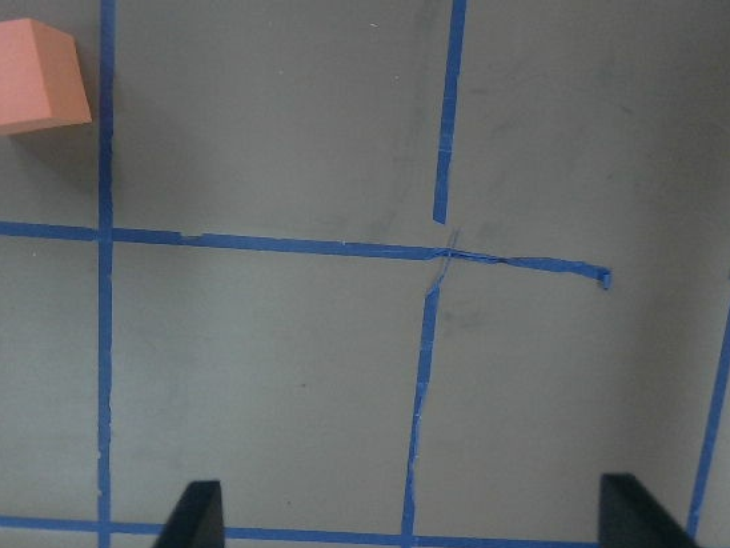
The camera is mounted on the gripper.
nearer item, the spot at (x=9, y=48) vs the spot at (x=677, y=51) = The spot at (x=9, y=48).
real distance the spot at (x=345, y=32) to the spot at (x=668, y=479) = 43.6 cm.
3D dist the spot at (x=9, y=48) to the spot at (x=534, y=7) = 34.5 cm.
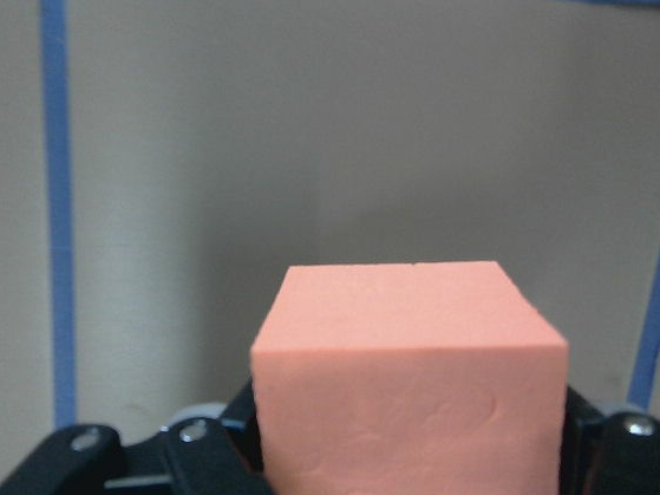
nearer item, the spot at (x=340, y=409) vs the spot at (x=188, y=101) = The spot at (x=340, y=409).
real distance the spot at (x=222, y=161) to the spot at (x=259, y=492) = 15.2 cm.
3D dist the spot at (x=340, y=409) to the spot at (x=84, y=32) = 17.3 cm.
